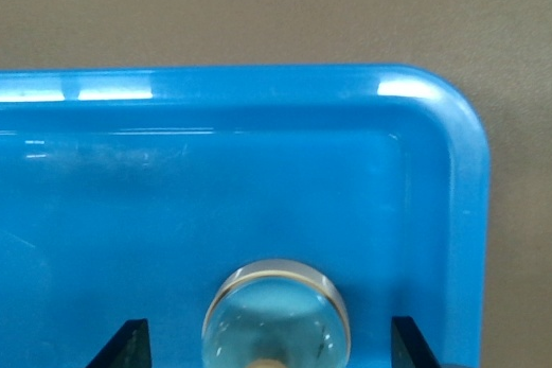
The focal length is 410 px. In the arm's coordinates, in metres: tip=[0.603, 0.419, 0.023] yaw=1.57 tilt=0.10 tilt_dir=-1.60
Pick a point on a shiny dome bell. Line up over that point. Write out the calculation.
Shiny dome bell: pixel (277, 342)
Going straight down, the gripper lands at: (270, 324)
Offset right in the image ≈ 0.005 m
Offset up in the image ≈ 0.001 m
Image right, in the arm's axes = (cos(yaw), sin(yaw)) = (cos(1.57), sin(1.57)) = (0.001, 1.000)
Image up, in the arm's axes = (-sin(yaw), cos(yaw)) = (-1.000, 0.001)
Move = offset right × image right + offset up × image up = 0.005 × (0.001, 1.000) + 0.001 × (-1.000, 0.001) = (-0.001, 0.005) m
New position = tip + move = (0.603, 0.419) + (-0.001, 0.005) = (0.602, 0.424) m
Length of the move = √((-0.001)² + 0.005²) = 0.005 m
Lined up to begin with (within 0.02 m)? 0.005 < 0.02, so yes
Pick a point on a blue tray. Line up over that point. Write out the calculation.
Blue tray: pixel (166, 185)
Going straight down, the gripper lands at: (270, 324)
Offset right in the image ≈ -0.048 m
Offset up in the image ≈ 0.054 m
Image right, in the arm's axes = (cos(yaw), sin(yaw)) = (cos(1.57), sin(1.57)) = (0.001, 1.000)
Image up, in the arm's axes = (-sin(yaw), cos(yaw)) = (-1.000, 0.001)
Move = offset right × image right + offset up × image up = -0.048 × (0.001, 1.000) + 0.054 × (-1.000, 0.001) = (-0.054, -0.048) m
New position = tip + move = (0.603, 0.419) + (-0.054, -0.048) = (0.549, 0.371) m
Length of the move = √((-0.054)² + (-0.048)²) = 0.072 m
Lined up to begin with (within 0.02 m)? 0.072 ≥ 0.02, so no
